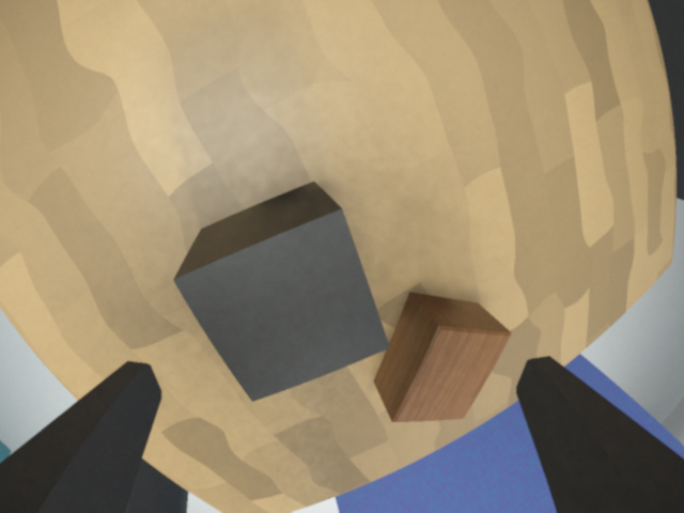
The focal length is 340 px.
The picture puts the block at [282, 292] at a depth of 10.3 cm.
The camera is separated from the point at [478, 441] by 50.2 cm.
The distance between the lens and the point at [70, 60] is 10.0 cm.
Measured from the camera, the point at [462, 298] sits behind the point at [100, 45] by 8.7 cm.
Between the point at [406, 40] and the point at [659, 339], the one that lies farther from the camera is the point at [659, 339].
